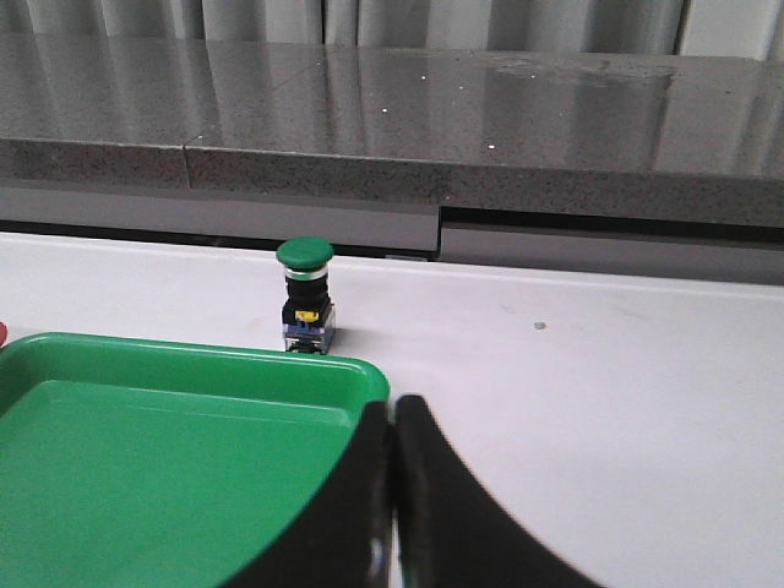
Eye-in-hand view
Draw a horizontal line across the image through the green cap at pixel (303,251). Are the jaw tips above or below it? The jaw tips appear below the green cap at pixel (303,251) in the image.
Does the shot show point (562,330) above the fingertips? Yes.
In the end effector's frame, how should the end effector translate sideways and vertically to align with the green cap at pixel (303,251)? To center the green cap at pixel (303,251) on the tool axis, the gripper moves 6.2 cm to the left and 5.2 cm down.
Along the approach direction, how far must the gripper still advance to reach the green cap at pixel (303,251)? Something like 28.2 cm.
